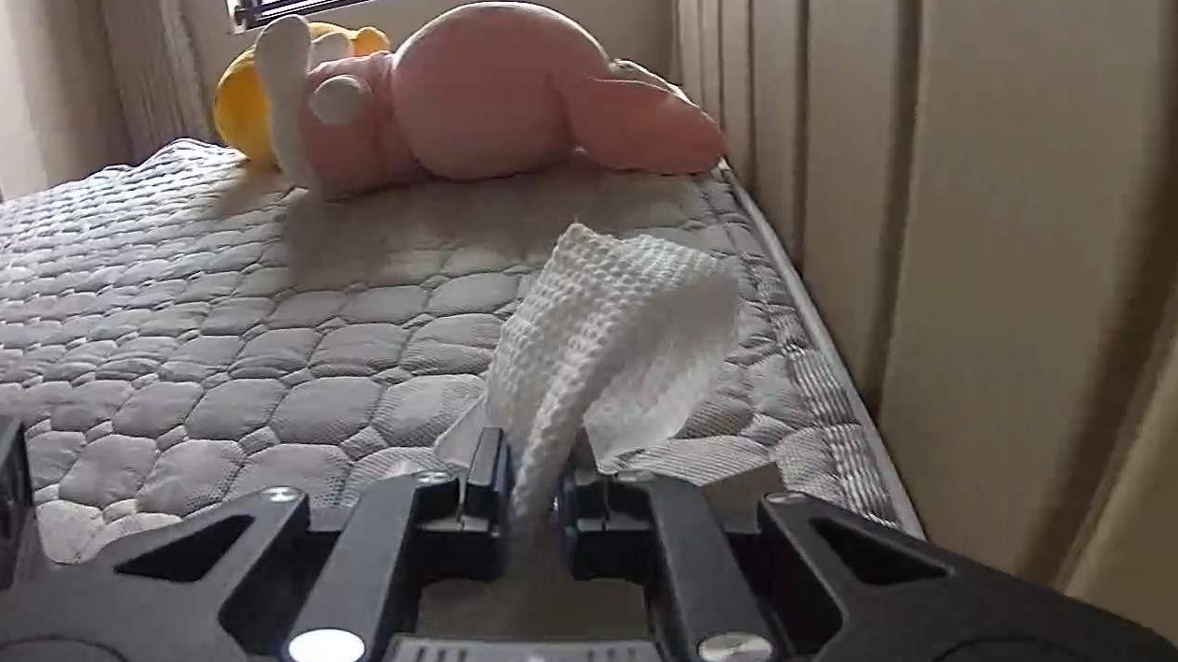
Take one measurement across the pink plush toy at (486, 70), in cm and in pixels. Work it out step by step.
True span: about 19.1 cm
Opposite edges: (482, 3), (494, 176)
Apparent span = sqrt((494 - 482)^2 + (176 - 3)^2) = 173 px
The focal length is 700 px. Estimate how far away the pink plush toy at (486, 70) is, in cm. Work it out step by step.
Depth = focal length * true span / apparent span = 700 * 19.1 / 173 = 77.3 cm
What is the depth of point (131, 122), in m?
2.206
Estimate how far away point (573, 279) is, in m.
0.157
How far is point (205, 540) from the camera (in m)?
0.074
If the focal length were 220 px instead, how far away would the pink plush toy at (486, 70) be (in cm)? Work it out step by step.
Depth = focal length * true span / apparent span = 220 * 19.1 / 173 = 24.3 cm
